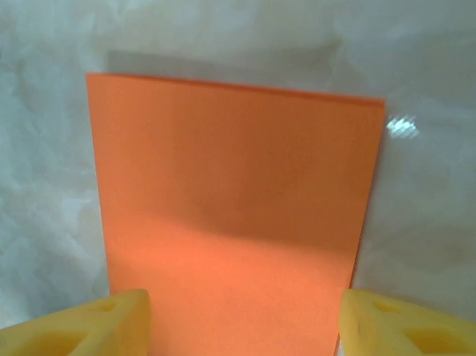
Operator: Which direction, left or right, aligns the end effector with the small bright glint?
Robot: right
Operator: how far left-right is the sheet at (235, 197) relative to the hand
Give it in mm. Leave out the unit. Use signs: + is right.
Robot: -3
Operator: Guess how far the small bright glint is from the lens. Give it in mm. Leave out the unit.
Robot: 82
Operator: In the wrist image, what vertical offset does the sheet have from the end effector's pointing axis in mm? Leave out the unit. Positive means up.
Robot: 19
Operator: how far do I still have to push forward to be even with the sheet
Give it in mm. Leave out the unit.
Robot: 26
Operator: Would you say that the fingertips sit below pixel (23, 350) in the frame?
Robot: no
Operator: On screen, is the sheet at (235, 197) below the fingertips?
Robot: no
